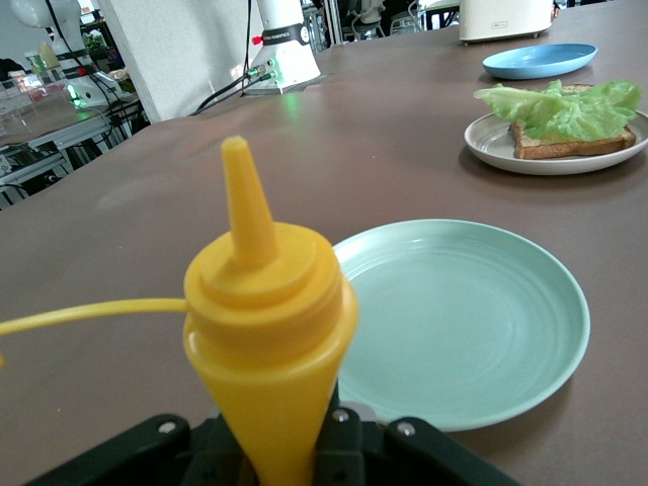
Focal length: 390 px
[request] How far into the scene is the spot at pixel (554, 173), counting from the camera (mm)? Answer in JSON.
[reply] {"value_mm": 407}
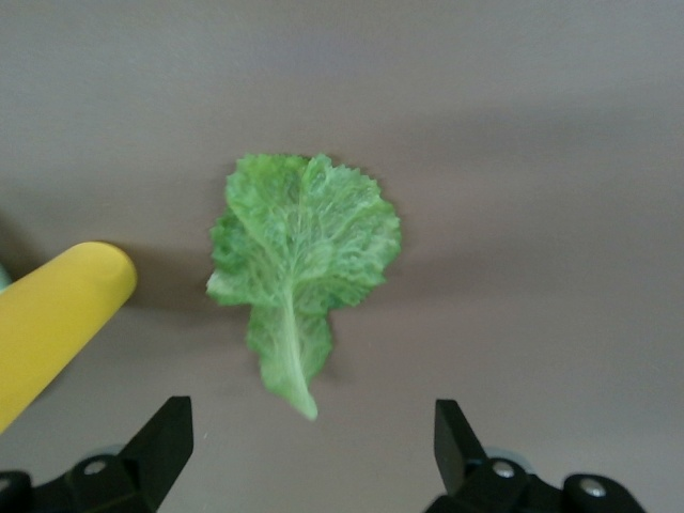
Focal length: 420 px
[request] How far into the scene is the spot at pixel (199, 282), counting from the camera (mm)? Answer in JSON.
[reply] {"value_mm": 283}
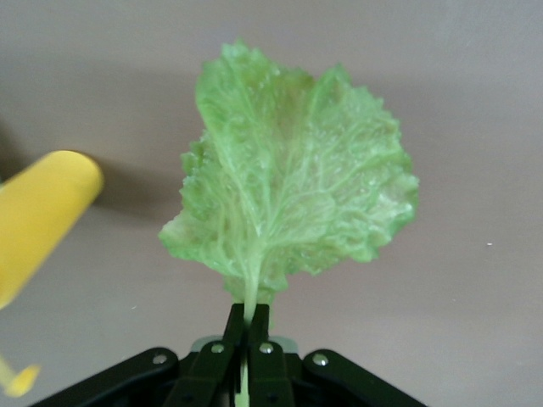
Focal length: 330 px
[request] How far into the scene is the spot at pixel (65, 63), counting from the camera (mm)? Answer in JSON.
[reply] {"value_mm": 239}
